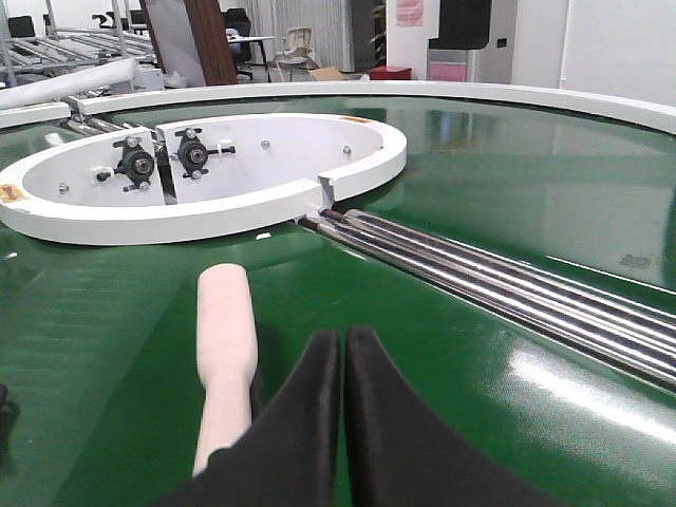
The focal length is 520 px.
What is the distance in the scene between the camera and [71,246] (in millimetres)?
616

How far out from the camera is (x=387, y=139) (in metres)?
0.876

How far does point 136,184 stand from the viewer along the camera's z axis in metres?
1.035

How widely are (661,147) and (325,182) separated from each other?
0.604 meters

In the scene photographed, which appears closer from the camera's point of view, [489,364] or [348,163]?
[489,364]

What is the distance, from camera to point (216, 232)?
61.1 centimetres

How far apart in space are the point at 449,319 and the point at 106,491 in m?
0.276

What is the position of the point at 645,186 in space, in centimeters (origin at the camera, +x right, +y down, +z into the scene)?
(41.9, -6.8, 72.3)

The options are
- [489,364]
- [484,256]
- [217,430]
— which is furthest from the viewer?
[484,256]

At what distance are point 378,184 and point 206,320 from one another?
0.441 meters

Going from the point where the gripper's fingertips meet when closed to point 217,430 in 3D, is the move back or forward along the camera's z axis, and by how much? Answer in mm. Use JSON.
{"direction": "forward", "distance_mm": 111}

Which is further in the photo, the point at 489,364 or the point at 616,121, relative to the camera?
the point at 616,121

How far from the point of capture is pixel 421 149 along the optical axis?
0.977 m

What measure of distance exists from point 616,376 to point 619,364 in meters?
0.016

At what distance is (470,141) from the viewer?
1013mm

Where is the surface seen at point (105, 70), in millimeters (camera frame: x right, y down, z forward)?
(-812, -576, 1828)

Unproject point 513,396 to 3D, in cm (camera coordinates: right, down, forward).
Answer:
(11.6, 10.7, 35.1)

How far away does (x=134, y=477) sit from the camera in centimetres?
30.7

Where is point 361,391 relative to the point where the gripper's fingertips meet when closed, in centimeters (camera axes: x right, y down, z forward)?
(0.4, -0.4, -3.2)

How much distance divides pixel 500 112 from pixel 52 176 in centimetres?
95.4

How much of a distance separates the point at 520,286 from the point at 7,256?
1.835 feet

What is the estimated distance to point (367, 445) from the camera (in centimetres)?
7.5

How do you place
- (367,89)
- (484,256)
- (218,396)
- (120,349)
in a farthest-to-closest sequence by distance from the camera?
1. (367,89)
2. (484,256)
3. (120,349)
4. (218,396)

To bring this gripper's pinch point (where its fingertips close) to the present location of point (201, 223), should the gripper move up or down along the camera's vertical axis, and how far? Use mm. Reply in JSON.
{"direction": "up", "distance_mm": 45}

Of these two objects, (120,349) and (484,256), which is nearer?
(120,349)

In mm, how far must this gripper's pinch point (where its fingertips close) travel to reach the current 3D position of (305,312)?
346

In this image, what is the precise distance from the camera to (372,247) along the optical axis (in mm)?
581
